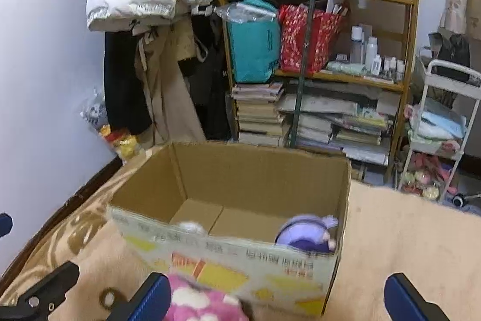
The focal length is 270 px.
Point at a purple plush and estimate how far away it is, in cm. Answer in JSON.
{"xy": [306, 232], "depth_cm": 27.8}
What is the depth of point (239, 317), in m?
0.24
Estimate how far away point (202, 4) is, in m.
0.71
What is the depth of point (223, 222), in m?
0.38
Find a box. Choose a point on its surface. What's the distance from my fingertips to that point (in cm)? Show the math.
Where the fingertips would meet: pixel (279, 273), depth ≈ 12.9 cm
Box: pixel (241, 191), depth ≈ 36.4 cm
Ahead = object depth - fingertip depth = 36.4 - 12.9 = 23.5 cm
Right of the fingertips ≈ -5.0 cm
Down from the fingertips ≈ -4.9 cm
Distance = sqrt(ahead^2 + right^2 + down^2) = sqrt(23.5^2 + (-5.0)^2 + (-4.9)^2) = 24.5 cm
